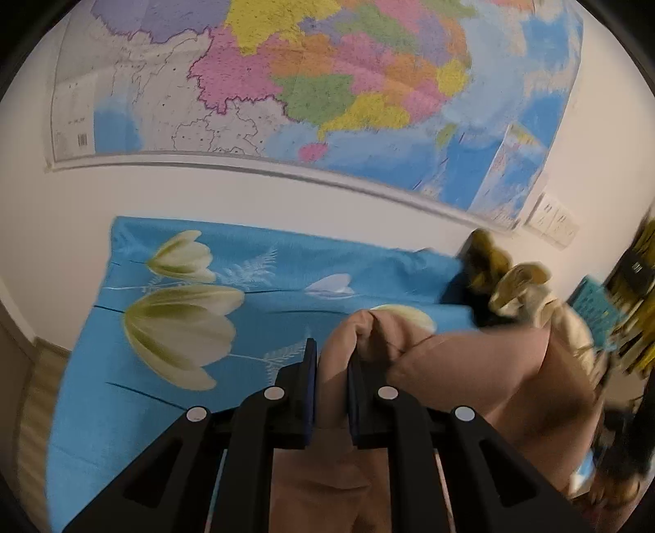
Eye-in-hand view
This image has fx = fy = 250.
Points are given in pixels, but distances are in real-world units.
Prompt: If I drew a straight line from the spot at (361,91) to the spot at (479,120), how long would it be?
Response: roughly 17.9 cm

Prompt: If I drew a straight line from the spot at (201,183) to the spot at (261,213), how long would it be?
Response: roughly 10.3 cm

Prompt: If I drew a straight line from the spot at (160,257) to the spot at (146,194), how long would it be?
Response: roughly 10.5 cm

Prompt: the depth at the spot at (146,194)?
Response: I'd estimate 29.9 cm.

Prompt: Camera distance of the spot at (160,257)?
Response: Maybe 33.9 cm.

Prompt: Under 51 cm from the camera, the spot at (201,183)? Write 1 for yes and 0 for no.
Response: 1

